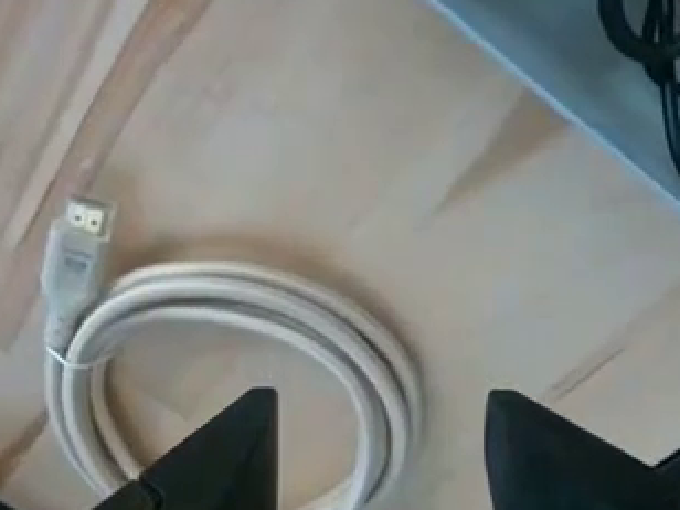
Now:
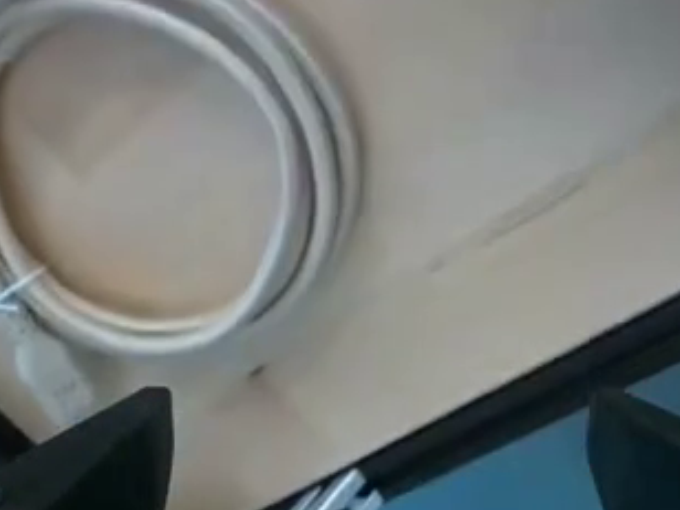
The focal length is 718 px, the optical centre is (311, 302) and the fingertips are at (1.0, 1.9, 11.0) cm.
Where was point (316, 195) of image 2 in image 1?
[388, 415]
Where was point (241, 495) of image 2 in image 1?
out of view
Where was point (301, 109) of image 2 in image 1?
[359, 359]
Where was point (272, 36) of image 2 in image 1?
[323, 311]
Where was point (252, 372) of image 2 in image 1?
out of view
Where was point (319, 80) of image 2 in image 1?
[369, 330]
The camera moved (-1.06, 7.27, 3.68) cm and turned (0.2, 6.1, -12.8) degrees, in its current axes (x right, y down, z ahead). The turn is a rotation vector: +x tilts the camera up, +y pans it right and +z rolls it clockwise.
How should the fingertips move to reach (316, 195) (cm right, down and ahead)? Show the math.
Match in image 1: (388, 415)
Lens distortion: small
Without the rotation = (388, 415) rotated by (-0.2, -6.1, 12.8) degrees = (285, 423)
Parallax in y = 423 - 195 = 228 px
Pixels from centre = 423 - 302 = 121 px
Depth = (focal length * move down - pixels from centre * move ahead) / parallax = (718 * 7.27 - 121 * 3.68) / 228 = (5219.86 - 445.28) / 228 = 4774.58 / 228 = 20.9 cm
Right of the camera = (x - centre x) * depth / focal length = (316 - 311) * 20.9 / 718 = 0.1 cm
Down from the camera = (y - centre y) * depth / focal length = (195 - 302) * 20.9 / 718 = -3.1 cm
From the fingertips = (right, down, depth) - fingertips = (0.1, -3.1, 20.9) - (1.0, 1.9, 11.0) = (-0.9, -5.0, 9.9) cm
Would the fingertips close on that exact spot? no
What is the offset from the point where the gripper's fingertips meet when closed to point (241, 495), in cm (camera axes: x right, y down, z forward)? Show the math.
Match in image 1: out of view, so can't triangulate
Estimated depth: about 29.6 cm
Right of the camera = (x - centre x) * depth / focal length = (241 - 311) * 29.6 / 718 = -2.9 cm
Down from the camera = (y - centre y) * depth / focal length = (495 - 302) * 29.6 / 718 = 8.0 cm
From the fingertips = (right, down, depth) - fingertips = (-2.9, 8.0, 29.6) - (1.0, 1.9, 11.0) = (-3.9, 6.1, 18.6) cm
Would the fingertips close on that exact spot? no
